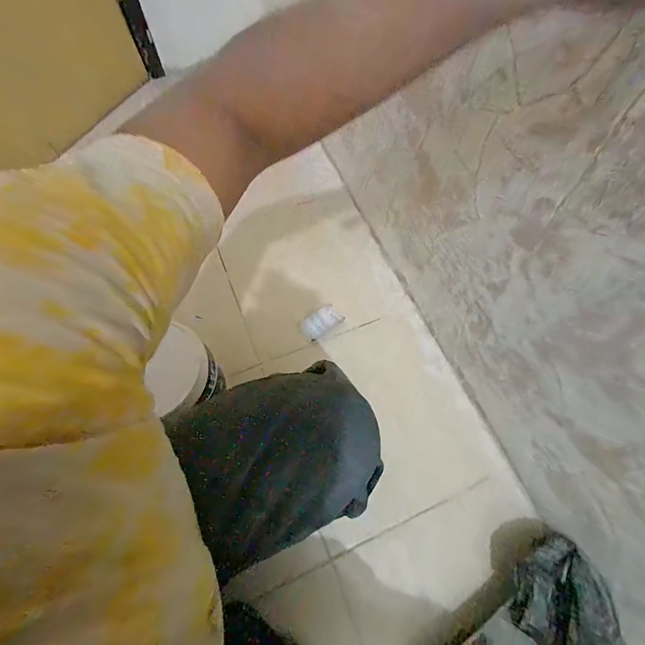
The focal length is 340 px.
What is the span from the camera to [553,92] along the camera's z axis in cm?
37.9

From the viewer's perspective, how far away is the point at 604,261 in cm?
38.7

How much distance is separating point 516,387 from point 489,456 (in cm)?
19.2

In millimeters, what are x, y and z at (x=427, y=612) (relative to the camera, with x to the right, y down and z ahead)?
(184, 508, 602)

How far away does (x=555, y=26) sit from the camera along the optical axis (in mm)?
354

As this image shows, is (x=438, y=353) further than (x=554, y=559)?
Yes

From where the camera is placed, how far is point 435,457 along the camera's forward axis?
72.1 cm

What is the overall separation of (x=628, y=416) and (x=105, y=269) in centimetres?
56.9

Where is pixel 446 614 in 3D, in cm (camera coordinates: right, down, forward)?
(21.6, 51.0, 60.0)

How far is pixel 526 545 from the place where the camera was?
1.957ft

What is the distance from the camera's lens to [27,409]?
121mm

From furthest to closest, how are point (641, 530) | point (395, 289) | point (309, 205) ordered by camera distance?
1. point (309, 205)
2. point (395, 289)
3. point (641, 530)

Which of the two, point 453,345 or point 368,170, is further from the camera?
point 368,170

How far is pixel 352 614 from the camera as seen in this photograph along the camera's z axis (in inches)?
23.91

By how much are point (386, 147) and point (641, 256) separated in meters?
0.528

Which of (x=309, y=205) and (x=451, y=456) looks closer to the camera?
(x=451, y=456)

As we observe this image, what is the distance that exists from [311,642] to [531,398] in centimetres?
56.1

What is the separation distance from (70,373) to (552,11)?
1.713 ft

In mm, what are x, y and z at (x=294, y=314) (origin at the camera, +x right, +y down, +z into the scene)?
(-69, -20, 834)

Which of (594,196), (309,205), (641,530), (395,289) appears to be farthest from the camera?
(309,205)

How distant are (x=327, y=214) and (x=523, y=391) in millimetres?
703

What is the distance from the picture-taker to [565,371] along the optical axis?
498 millimetres

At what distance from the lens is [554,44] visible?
1.181ft
